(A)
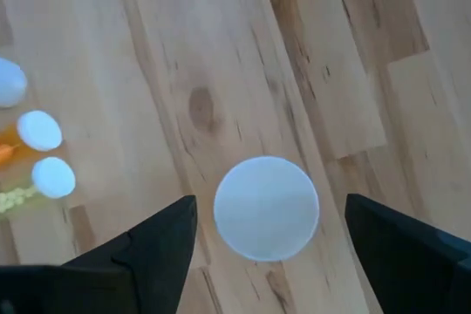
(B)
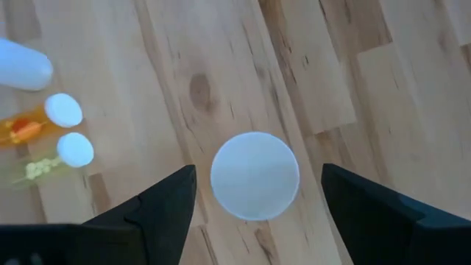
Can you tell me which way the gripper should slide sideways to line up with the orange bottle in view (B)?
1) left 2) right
1) left
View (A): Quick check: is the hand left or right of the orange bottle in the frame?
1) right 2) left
1) right
